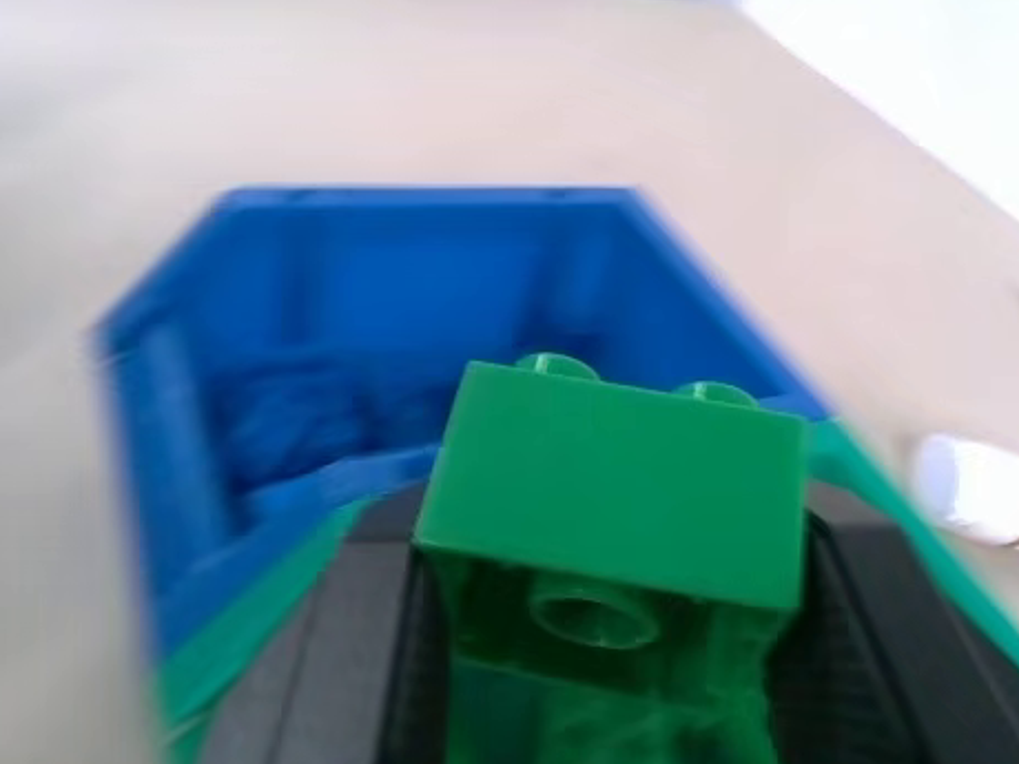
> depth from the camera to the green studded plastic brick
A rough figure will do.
It's 76 mm away.
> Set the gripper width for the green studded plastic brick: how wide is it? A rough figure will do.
Close to 32 mm.
